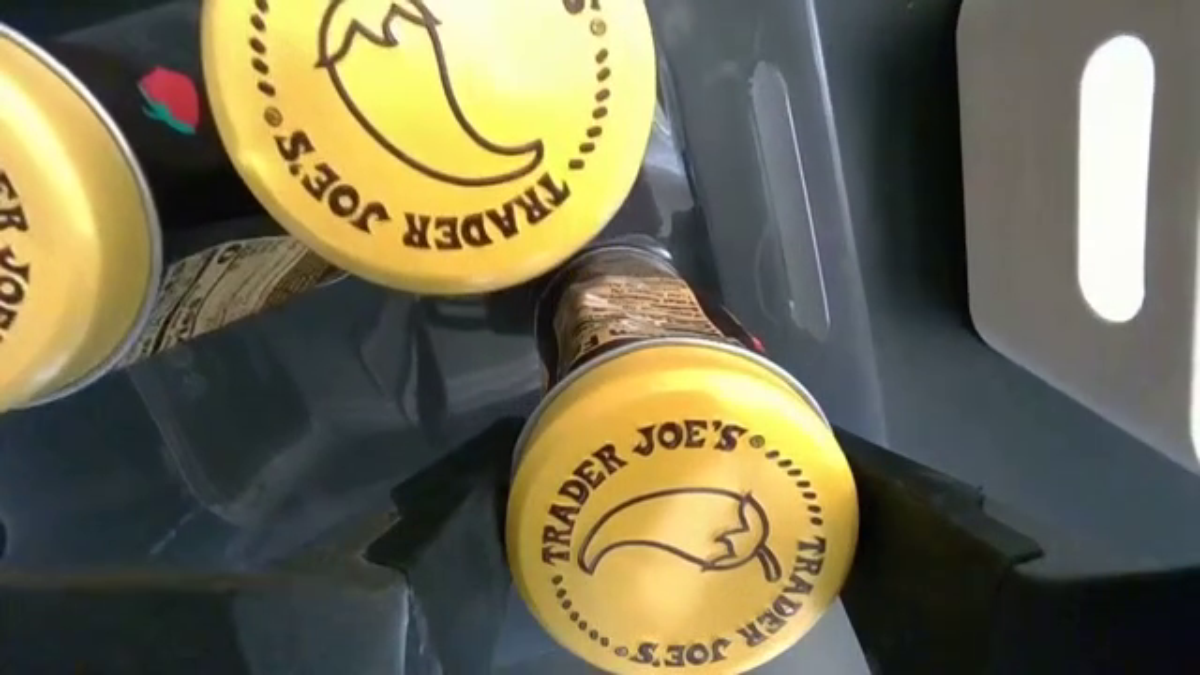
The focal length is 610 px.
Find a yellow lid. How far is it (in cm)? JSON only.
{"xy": [435, 120], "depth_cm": 6.3}
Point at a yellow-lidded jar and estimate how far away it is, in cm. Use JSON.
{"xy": [81, 246], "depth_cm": 6.9}
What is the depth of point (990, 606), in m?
0.061
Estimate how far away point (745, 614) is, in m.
0.081
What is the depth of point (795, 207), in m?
0.184
